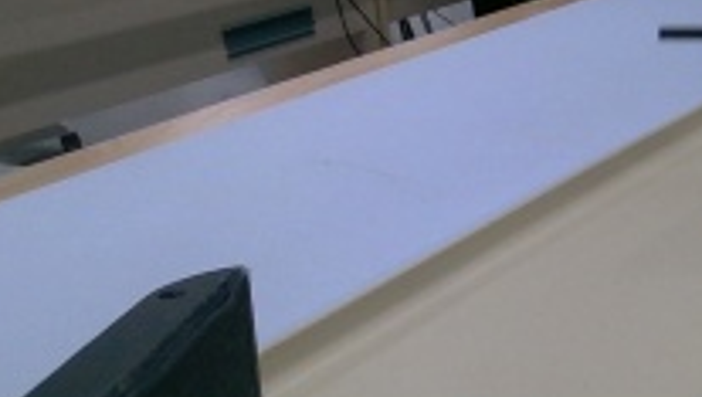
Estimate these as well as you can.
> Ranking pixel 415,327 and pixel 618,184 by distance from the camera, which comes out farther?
pixel 618,184
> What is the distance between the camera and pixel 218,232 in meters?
0.332 metres
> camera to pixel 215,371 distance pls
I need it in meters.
0.085 metres
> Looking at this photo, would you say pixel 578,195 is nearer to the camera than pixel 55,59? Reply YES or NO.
YES
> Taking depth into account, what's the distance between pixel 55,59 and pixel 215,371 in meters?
1.355 metres
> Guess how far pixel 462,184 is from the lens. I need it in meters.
0.337 metres
